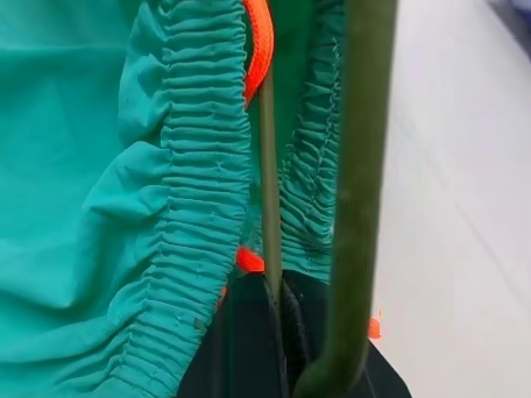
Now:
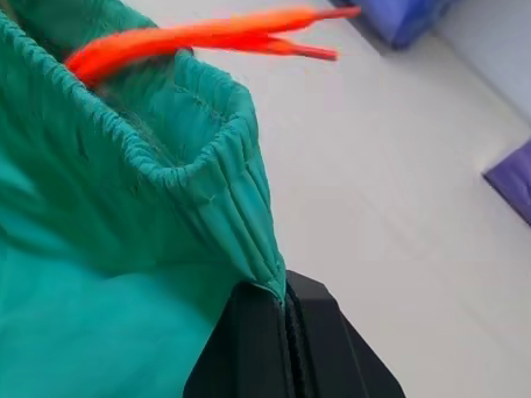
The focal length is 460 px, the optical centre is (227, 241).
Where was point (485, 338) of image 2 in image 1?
out of view
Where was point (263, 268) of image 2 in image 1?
moved
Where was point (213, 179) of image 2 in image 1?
moved
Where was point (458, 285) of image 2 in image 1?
out of view
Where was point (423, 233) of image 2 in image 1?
out of view
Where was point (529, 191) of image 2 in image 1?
out of view
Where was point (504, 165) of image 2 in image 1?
out of view
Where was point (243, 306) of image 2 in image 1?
on the gripper
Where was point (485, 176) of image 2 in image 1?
out of view
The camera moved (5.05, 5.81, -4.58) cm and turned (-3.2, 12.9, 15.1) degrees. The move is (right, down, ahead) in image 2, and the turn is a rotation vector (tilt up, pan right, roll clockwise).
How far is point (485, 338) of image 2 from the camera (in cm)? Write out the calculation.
Match in image 1: out of view, so can't triangulate
Estimated depth ~ 30.3 cm
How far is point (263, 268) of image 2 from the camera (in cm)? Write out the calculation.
Match in image 1: it moved, so can't triangulate
Estimated depth ~ 7.9 cm
